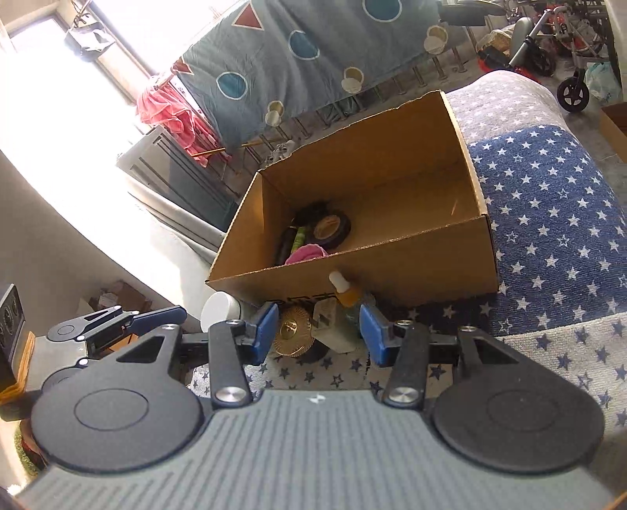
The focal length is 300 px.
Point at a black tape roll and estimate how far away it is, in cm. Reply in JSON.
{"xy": [332, 229], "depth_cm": 45.5}
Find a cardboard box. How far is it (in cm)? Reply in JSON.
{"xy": [399, 170], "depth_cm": 43.3}
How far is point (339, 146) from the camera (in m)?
0.424
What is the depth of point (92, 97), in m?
1.594
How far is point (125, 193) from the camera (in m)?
1.118
